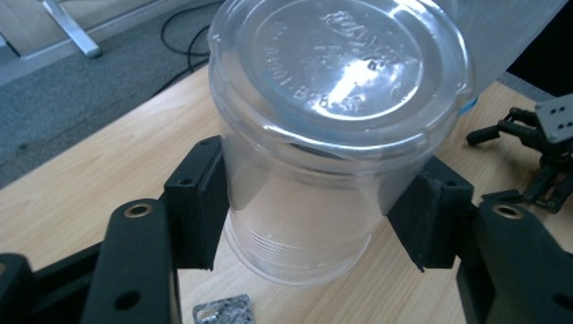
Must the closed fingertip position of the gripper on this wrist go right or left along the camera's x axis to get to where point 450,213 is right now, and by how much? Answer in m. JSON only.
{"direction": "right", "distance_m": 0.035}

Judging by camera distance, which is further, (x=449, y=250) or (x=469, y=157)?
(x=469, y=157)

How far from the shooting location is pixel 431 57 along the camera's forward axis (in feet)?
0.24

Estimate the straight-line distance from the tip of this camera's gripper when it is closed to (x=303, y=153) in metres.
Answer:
0.05

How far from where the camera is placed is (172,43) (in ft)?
4.86

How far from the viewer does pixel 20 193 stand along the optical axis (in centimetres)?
36.5

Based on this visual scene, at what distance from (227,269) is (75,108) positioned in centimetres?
127.9

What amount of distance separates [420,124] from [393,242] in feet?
1.07

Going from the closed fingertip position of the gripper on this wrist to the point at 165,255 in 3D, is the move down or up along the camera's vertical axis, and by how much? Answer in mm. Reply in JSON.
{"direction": "down", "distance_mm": 17}

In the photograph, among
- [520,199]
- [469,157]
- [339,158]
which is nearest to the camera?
[339,158]

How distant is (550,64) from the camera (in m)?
1.13

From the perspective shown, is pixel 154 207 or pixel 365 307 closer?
pixel 154 207

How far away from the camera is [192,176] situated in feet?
0.27

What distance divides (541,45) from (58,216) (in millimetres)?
1547

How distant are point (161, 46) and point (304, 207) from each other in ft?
5.38

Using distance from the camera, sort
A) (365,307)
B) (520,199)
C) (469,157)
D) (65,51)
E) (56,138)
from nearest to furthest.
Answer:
(365,307) < (520,199) < (469,157) < (56,138) < (65,51)

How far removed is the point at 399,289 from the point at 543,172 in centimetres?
23.1

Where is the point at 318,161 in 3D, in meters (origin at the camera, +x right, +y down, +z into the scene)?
(0.007, 0.000, 0.066)

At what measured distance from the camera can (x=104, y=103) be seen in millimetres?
1261

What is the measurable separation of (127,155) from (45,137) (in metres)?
1.06

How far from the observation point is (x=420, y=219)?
86 mm

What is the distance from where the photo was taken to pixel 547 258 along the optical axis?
0.06m

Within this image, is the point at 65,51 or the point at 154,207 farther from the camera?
the point at 65,51

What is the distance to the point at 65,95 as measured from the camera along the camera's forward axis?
1272mm

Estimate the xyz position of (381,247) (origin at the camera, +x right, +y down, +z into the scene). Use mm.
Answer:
(115, 104, 354)

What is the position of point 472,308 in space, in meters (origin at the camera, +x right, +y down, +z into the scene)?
(0.043, 0.034, 0.067)

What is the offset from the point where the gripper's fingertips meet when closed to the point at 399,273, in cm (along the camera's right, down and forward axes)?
(12.1, 12.8, 22.8)
